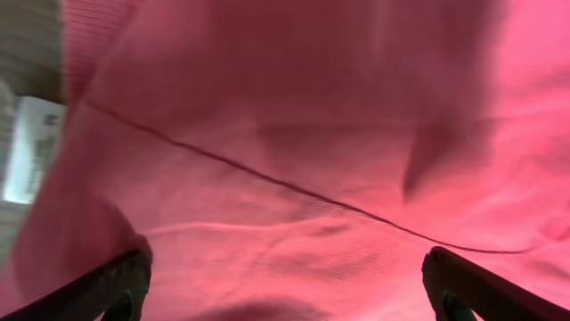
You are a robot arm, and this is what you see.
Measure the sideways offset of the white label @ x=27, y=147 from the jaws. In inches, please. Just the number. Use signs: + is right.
-2.7
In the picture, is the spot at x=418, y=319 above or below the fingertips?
below
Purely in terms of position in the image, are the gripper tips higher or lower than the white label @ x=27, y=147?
lower
